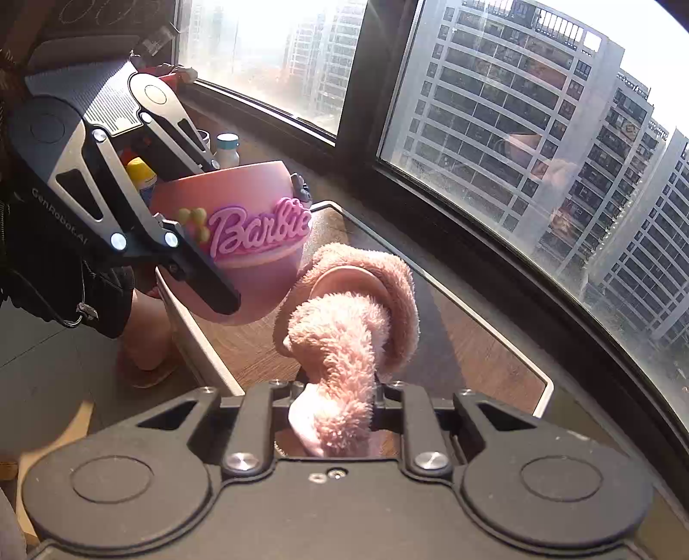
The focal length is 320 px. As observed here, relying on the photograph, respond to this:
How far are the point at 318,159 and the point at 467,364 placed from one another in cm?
47.7

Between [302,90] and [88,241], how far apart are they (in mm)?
637

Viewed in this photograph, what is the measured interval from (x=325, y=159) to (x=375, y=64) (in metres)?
0.215

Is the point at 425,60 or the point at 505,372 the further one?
the point at 425,60

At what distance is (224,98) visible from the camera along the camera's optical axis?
718mm

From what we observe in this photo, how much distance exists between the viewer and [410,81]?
0.429 metres

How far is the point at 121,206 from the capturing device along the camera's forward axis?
11.7 centimetres

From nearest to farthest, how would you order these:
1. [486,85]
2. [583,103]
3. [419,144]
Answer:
1. [583,103]
2. [486,85]
3. [419,144]

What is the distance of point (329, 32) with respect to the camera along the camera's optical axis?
0.471 metres

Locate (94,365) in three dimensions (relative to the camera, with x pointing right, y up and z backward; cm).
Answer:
(-39.0, -11.4, -39.1)

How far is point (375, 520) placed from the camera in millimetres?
41

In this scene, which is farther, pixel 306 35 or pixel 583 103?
pixel 306 35

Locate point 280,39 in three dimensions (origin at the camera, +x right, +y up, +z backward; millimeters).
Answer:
(-136, 578, -552)

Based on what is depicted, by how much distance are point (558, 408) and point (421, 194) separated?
0.399 meters

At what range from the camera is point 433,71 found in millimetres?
395

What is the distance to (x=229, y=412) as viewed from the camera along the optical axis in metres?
0.087

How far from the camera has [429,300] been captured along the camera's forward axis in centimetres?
36.4

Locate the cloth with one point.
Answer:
(352, 309)
